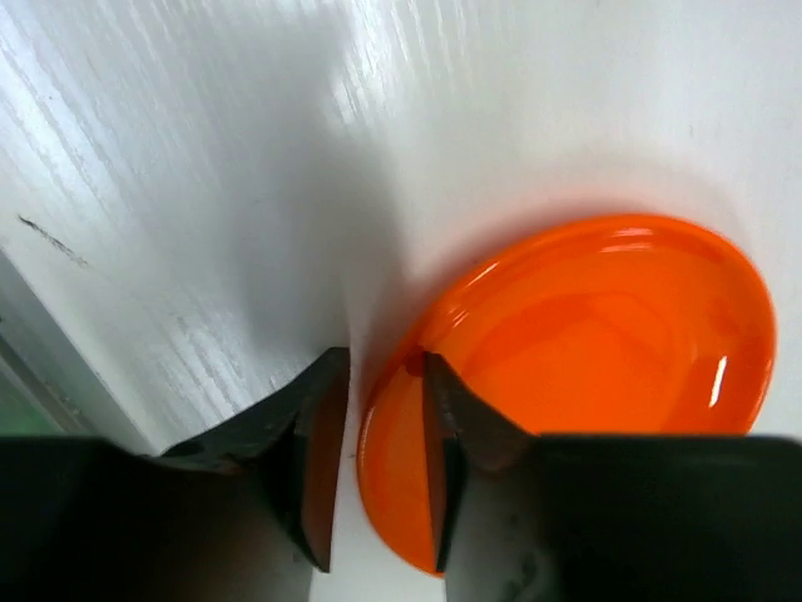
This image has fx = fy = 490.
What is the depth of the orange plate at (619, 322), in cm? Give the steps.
True size ≈ 14.2 cm
Edge pixels: (358, 457), (761, 280)
Size in pixels = √((761 - 358)² + (457 - 280)²) = 440 px
Distance = focal length · true size / size in pixels = 490 · 14.2 / 440 = 15.8 cm
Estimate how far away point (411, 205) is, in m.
0.132
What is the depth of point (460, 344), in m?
0.149
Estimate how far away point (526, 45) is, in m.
0.121
